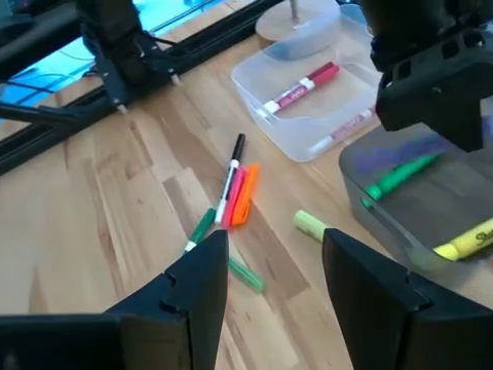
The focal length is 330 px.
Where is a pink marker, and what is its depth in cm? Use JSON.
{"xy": [325, 73], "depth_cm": 47.7}
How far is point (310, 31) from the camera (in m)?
0.52
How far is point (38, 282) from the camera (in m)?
0.41
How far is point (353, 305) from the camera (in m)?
0.08
